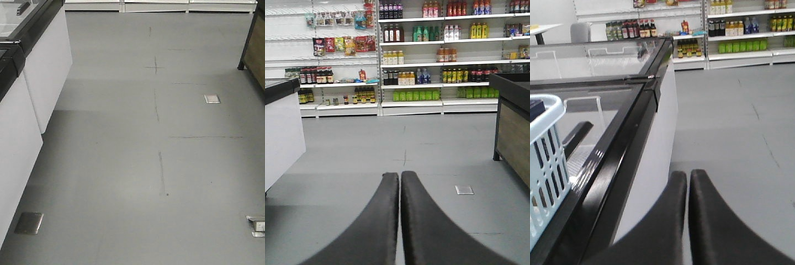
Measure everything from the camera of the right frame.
the light blue basket located at (539, 165) camera distance ... 34.4 centimeters
the light blue basket located at (539, 165) L/R ... left
